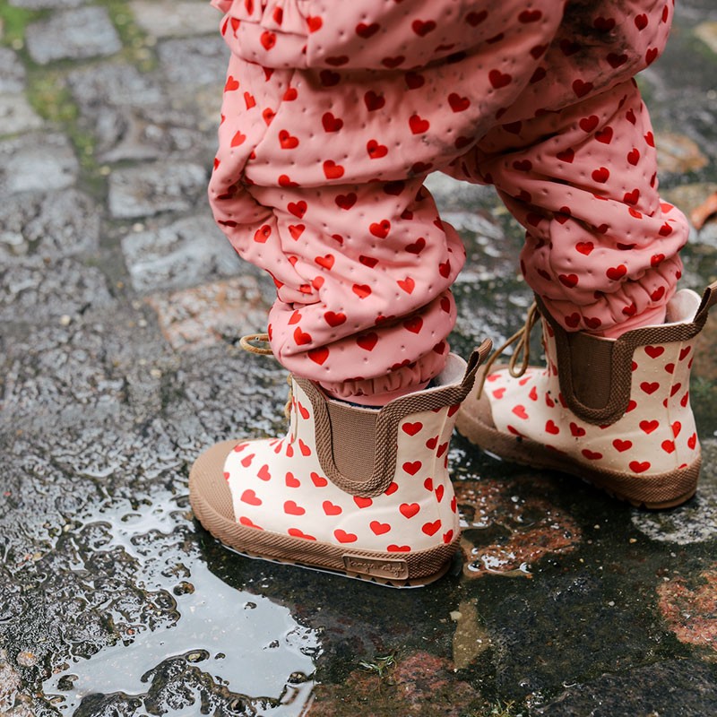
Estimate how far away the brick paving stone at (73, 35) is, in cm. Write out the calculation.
Endpoints: (26, 42), (115, 30)
True span ≈ 29.5 cm
Span in pixels = √((115 − 26)² + (42 − 30)²) = 90 px
Focal length ≈ 960 px
Depth = focal length × true span / span in pixels = 960 × 29.5 / 90 = 314.7 cm
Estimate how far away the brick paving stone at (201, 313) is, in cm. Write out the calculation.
Endpoints: (159, 325), (267, 302)
True span ≈ 23.1 cm
Span in pixels = √((267 − 159)² + (325 − 302)²) = 110 px
Depth = focal length × true span / span in pixels = 960 × 23.1 / 110 = 201.6 cm
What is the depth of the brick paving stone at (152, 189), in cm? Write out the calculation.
Endpoints: (108, 194), (207, 181)
True span ≈ 25.1 cm
Span in pixels = √((207 − 108)² + (194 − 181)²) = 100 px
Depth = focal length × true span / span in pixels = 960 × 25.1 / 100 = 241.0 cm
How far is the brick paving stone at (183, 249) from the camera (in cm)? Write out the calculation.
Endpoints: (127, 267), (228, 242)
True span ≈ 23.7 cm
Span in pixels = √((228 − 127)² + (267 − 242)²) = 104 px
Depth = focal length × true span / span in pixels = 960 × 23.7 / 104 = 218.8 cm
